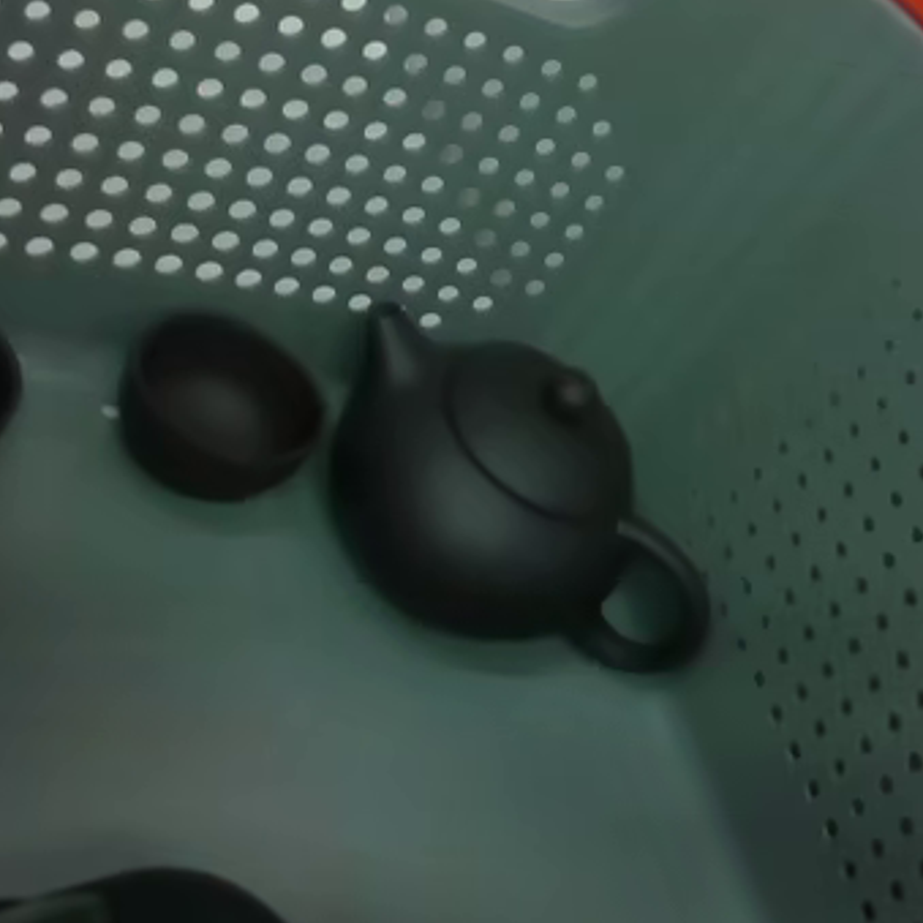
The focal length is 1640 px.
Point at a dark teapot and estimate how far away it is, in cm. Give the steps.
Pixel: (480, 456)
Endpoints: (336, 443), (666, 538)
Size in the image = √((666 − 336)² + (538 − 443)²) = 343 px
Real size ≈ 8.8 cm
Depth = focal length × real size / size in the image = 1640 × 8.8 / 343 = 42.1 cm
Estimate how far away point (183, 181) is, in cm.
38.0
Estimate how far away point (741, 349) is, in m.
0.443
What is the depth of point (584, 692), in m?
0.423
